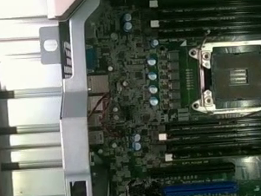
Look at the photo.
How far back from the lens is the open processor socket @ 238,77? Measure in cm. Somewhere near 36.0 cm.
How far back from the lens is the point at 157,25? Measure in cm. Somewhere near 34.1 cm.
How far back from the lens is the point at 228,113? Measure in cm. Somewhere near 36.2 cm.
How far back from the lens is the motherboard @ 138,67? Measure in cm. Somewhere near 35.8 cm.
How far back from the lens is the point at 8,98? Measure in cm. Somewhere near 37.4 cm.
